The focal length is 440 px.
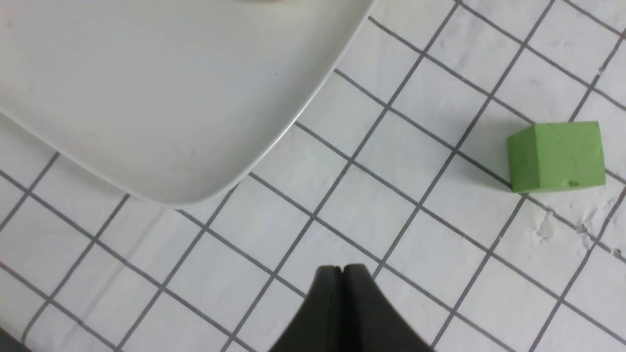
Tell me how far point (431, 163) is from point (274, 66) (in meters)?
0.111

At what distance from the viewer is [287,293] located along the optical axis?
25.5cm

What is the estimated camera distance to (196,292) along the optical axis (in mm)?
255

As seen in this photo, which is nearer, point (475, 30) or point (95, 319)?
point (95, 319)

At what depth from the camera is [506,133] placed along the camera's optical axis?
0.889ft

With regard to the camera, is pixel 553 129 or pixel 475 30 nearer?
pixel 553 129

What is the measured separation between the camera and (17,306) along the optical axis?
0.252 m

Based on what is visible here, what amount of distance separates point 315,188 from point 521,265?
5.05 inches

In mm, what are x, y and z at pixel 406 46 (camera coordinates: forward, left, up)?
(278, -53, 86)

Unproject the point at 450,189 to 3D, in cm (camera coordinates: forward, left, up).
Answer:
(26.5, -7.6, -0.3)

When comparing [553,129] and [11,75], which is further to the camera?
[11,75]

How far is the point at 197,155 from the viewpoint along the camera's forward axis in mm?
258

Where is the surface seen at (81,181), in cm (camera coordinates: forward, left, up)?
(26.3, 14.2, 0.2)

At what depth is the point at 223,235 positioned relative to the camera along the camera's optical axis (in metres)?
0.259

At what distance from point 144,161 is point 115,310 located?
86 mm

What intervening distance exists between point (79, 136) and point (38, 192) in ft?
0.138

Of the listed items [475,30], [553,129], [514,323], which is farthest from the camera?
[475,30]

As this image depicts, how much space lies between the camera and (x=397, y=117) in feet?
0.890

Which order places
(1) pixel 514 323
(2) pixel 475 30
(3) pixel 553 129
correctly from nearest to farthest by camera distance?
1. (3) pixel 553 129
2. (1) pixel 514 323
3. (2) pixel 475 30

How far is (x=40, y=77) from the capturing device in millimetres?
264

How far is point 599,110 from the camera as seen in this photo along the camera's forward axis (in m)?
0.274

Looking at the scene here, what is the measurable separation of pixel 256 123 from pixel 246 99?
0.016m

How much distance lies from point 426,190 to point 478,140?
0.149 feet
